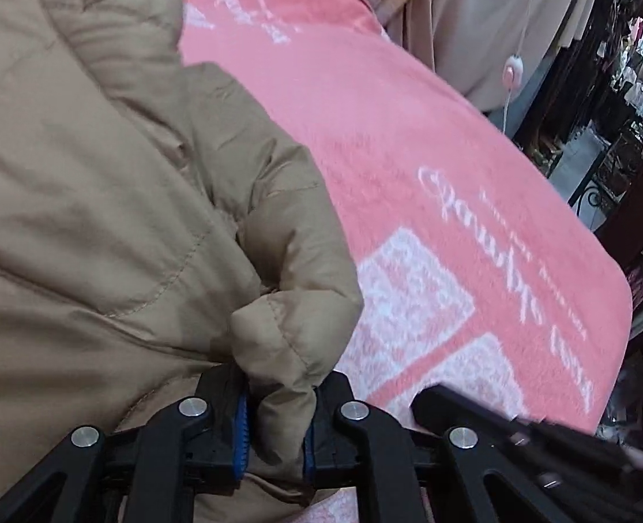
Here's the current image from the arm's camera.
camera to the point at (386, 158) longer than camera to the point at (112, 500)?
Yep
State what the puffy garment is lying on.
A pink patterned blanket
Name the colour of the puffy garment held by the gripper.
Khaki brown
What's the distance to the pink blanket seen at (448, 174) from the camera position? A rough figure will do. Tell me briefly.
367 millimetres or so.
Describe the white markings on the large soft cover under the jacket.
Lettering and diamond-shaped patches
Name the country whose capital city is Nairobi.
Kenya
